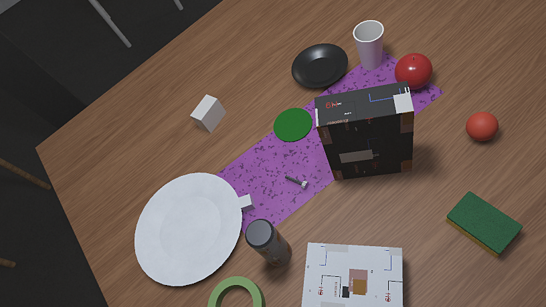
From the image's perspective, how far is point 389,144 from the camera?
68.2 cm

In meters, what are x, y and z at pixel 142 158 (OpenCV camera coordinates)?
(-0.338, 0.012, 0.998)

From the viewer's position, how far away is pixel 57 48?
2497mm

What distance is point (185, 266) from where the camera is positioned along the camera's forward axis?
802 mm

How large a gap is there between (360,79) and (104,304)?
1300 millimetres

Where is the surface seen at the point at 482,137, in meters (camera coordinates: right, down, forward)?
(0.398, -0.031, 0.730)

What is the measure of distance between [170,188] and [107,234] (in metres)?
0.186

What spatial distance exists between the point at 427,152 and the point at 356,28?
319 mm

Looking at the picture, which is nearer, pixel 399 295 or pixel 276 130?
pixel 399 295

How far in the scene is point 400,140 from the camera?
26.40 inches

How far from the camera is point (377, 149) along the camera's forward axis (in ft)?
2.291

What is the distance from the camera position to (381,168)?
76.3 centimetres

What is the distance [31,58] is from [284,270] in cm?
133.6

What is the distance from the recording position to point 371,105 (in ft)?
2.053

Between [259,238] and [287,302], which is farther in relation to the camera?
[287,302]

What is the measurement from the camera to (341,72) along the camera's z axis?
925 mm
